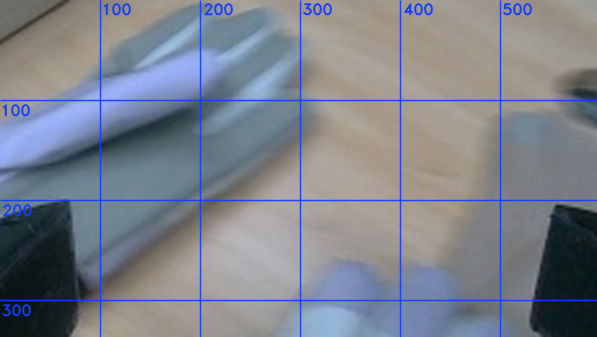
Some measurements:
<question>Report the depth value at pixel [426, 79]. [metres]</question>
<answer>Maybe 0.338 m.</answer>
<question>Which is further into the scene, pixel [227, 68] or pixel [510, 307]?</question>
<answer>The more distant is pixel [227, 68].</answer>
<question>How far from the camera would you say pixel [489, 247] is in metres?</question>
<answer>The depth is 0.273 m.</answer>
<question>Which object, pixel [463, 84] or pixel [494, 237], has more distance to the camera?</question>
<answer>Probably pixel [463, 84].</answer>
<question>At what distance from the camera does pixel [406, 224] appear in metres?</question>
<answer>Looks like 0.279 m.</answer>
